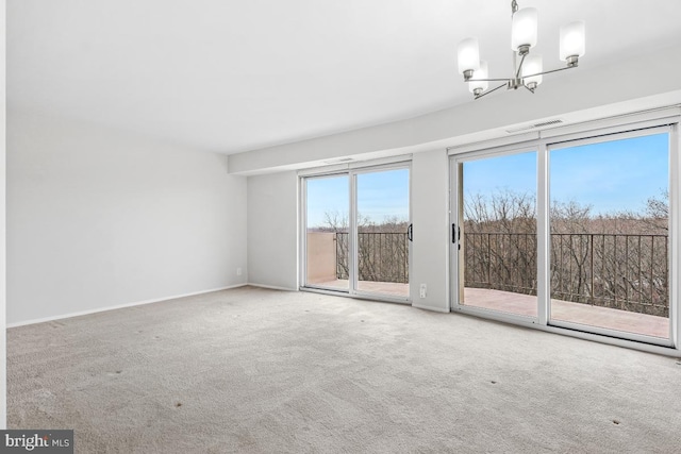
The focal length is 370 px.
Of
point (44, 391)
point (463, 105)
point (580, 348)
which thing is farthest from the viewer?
point (463, 105)

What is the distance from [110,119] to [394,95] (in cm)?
346

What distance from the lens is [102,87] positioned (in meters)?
3.43

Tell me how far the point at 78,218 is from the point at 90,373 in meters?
2.60

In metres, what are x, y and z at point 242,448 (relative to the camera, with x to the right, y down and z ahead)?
(-0.51, 1.14, 1.88)

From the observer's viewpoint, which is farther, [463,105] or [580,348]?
[463,105]

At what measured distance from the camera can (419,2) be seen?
2.15m

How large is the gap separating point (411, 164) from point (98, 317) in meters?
4.49

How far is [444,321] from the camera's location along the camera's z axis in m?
4.24

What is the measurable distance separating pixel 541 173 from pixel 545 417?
8.63 feet

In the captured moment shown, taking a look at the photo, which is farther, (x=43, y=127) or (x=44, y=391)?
(x=43, y=127)

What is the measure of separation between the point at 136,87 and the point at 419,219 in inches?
140

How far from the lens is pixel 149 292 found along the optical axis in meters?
5.37

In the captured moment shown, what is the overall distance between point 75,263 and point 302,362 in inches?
136

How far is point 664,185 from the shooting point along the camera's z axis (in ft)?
11.3

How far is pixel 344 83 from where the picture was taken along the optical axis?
3350 mm

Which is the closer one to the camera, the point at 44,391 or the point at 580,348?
the point at 44,391

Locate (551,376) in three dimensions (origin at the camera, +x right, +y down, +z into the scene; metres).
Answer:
(1.57, 1.11, 2.71)

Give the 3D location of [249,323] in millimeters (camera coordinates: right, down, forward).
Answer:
(-1053, 1121, 4230)

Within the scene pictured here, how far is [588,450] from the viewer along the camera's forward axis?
6.06ft

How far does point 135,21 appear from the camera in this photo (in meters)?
2.33

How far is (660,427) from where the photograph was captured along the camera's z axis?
205cm

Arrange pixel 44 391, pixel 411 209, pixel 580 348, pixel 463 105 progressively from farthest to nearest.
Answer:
pixel 411 209
pixel 463 105
pixel 580 348
pixel 44 391
